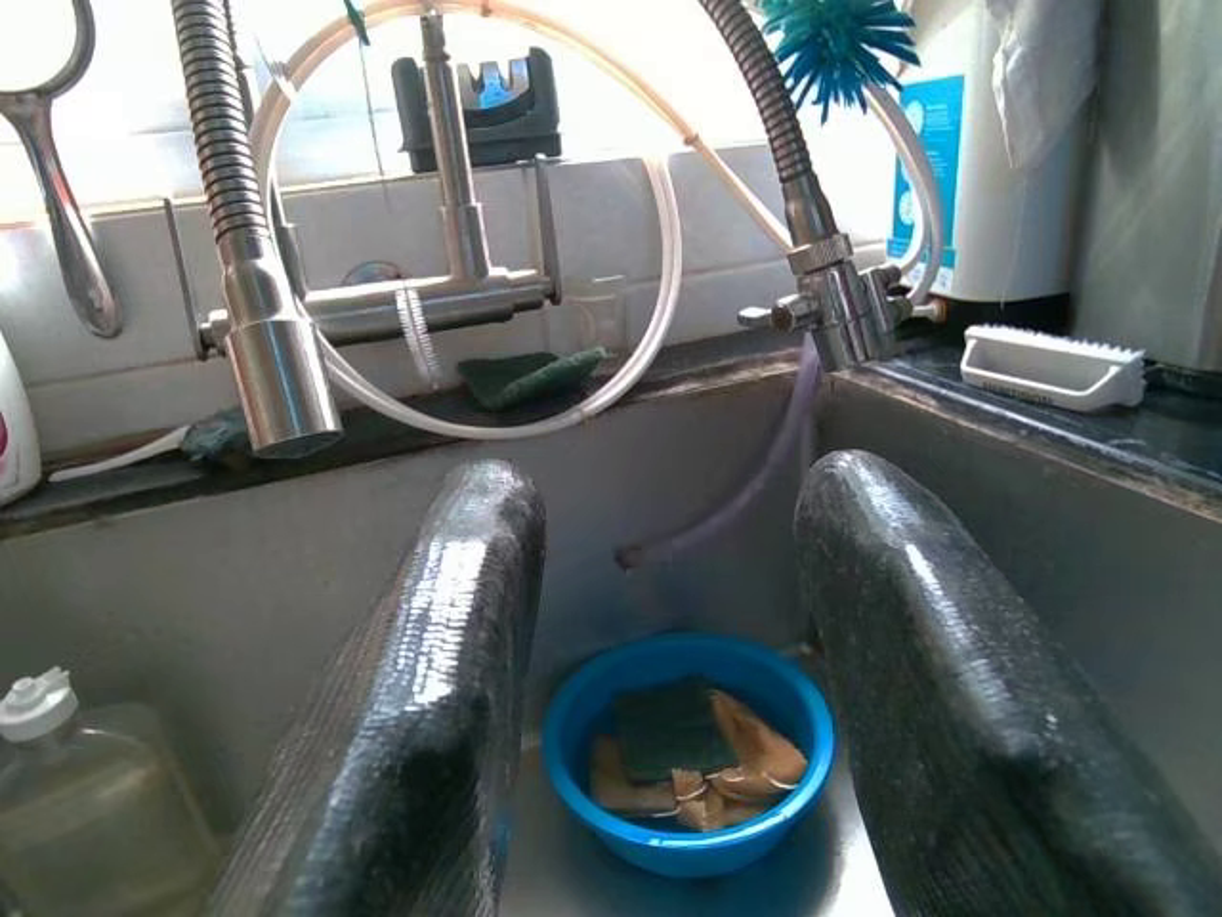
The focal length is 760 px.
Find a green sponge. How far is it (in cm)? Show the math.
Pixel: (506, 383)
Endpoints: (469, 387), (590, 373)
Span in pixels = sqrt((590 - 469)**2 + (387 - 373)**2) = 122 px
True span ~ 7.1 cm
Depth = focal length * true span / span in pixels = 760 * 7.1 / 122 = 44.2 cm
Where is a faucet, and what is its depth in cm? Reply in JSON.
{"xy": [273, 319], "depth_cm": 19.6}
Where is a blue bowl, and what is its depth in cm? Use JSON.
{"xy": [749, 669], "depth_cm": 46.6}
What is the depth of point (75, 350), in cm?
39.6
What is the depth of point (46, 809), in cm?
33.1
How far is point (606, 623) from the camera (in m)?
0.482
